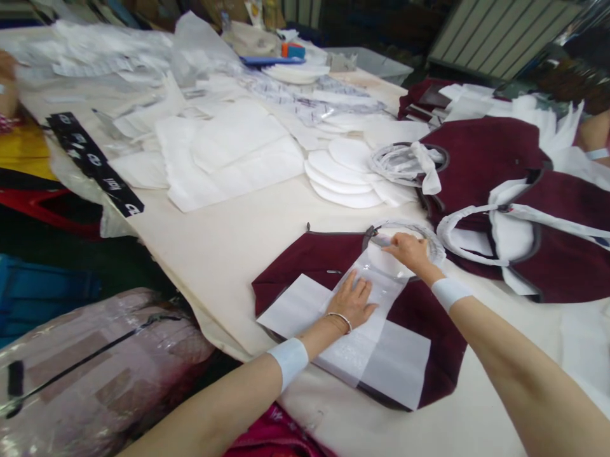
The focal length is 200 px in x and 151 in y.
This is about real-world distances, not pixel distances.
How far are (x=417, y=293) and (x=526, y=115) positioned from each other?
0.936m

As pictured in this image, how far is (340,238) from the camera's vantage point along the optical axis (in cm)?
52.2

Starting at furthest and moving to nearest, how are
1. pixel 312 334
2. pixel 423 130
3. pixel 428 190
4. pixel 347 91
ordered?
pixel 347 91 > pixel 423 130 > pixel 428 190 > pixel 312 334

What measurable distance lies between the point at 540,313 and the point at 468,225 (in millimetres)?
359

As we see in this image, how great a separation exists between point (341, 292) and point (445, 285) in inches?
8.38

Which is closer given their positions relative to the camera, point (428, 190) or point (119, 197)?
point (428, 190)

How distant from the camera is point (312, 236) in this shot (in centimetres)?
51.7

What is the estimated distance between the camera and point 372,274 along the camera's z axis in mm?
481

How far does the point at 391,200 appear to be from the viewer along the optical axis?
0.636 m

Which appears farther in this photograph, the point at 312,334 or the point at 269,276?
the point at 269,276

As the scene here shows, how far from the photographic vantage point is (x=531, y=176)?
18.65 inches

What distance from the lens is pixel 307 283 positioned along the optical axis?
1.511ft

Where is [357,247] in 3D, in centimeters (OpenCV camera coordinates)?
(14.4, 6.8, 51.9)

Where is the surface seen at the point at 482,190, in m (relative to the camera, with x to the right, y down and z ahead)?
(0.535, -0.153, 0.527)

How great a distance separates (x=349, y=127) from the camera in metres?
0.816

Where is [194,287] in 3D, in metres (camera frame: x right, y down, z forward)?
(-0.251, 0.180, 0.503)

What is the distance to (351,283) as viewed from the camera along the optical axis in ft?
1.514

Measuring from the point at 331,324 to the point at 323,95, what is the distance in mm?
1313

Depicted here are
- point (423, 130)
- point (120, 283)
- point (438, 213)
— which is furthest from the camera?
point (120, 283)

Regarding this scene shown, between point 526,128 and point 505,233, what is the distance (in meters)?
0.471

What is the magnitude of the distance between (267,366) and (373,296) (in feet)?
0.905

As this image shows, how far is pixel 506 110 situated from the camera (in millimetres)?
621

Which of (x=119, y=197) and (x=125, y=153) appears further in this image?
(x=125, y=153)
